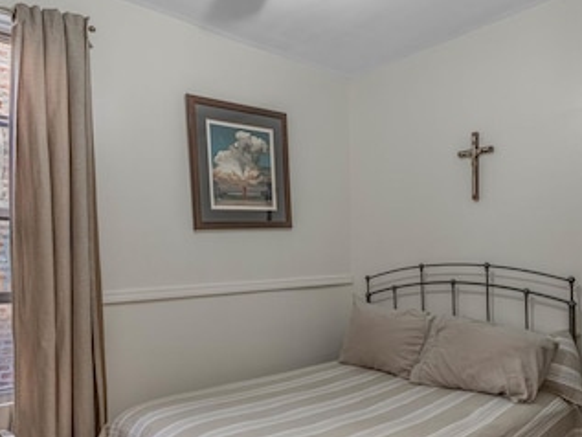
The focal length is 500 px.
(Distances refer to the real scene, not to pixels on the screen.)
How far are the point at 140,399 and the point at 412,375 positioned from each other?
1406 millimetres

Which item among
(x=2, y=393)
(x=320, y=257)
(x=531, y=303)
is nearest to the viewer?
(x=2, y=393)

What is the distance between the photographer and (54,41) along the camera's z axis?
232cm

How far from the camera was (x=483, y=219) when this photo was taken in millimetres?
2886

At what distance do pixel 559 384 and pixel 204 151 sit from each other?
2194 millimetres

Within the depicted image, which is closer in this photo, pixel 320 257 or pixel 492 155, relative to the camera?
pixel 492 155

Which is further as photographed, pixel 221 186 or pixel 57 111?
pixel 221 186

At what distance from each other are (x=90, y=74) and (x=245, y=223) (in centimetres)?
111

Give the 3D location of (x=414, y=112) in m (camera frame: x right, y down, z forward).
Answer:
(0.79, -0.66, 3.29)

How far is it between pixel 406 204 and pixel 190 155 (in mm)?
1419

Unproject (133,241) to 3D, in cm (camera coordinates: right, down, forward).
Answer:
(-80, 13, 256)

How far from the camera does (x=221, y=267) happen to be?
2.89m

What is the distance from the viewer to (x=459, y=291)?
298 cm

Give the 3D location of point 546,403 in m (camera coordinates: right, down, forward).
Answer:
(1.17, 0.85, 2.20)

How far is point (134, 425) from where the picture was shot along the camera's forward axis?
6.55ft

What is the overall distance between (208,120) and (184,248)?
2.43 feet

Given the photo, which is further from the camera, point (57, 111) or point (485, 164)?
point (485, 164)

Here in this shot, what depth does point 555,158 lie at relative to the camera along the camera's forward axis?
8.57 feet

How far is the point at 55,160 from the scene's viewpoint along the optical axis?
2241 millimetres

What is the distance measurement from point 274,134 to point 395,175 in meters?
0.85

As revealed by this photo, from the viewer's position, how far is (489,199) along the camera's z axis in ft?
9.41

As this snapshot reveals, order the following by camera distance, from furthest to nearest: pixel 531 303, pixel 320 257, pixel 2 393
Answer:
pixel 320 257 > pixel 531 303 > pixel 2 393

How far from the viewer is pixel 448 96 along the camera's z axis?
3099mm
